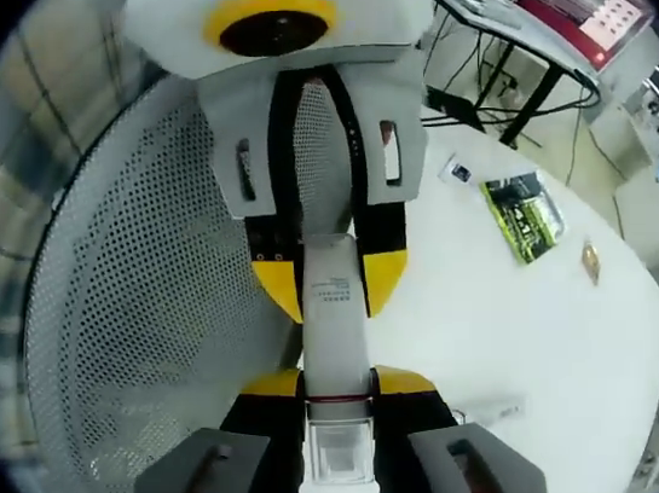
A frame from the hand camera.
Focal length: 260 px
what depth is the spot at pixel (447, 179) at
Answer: 10.8 inches
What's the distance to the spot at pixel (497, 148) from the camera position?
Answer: 12.0 inches
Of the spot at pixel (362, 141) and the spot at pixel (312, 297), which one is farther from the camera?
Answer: The spot at pixel (312, 297)
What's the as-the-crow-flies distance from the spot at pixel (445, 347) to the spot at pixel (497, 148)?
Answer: 11.9 inches
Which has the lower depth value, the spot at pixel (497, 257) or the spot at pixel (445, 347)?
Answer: The spot at pixel (445, 347)
